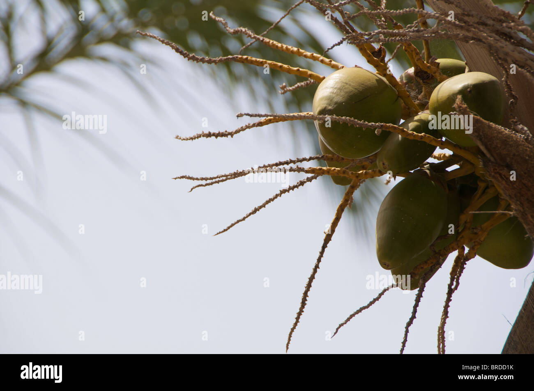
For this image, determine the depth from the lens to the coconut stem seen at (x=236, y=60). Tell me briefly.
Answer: Depth: 1.53 metres.
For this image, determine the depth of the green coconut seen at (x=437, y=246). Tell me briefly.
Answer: Depth: 1.46 metres.
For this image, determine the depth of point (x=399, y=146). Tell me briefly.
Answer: Depth: 1.37 metres.
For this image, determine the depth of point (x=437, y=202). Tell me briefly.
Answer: Depth: 1.40 metres.
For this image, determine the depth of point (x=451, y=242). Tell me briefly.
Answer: Depth: 1.44 metres.
